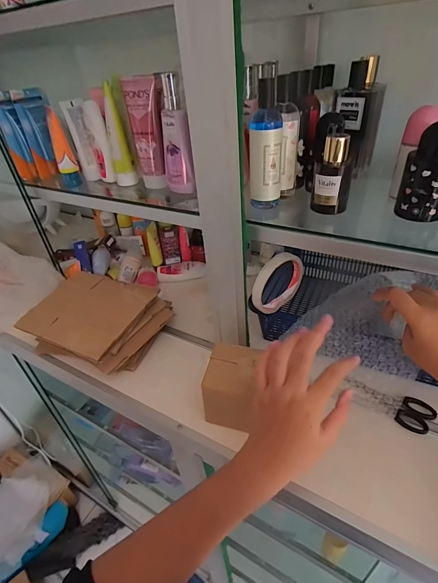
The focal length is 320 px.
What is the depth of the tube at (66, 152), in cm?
56.6
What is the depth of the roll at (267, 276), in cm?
44.8
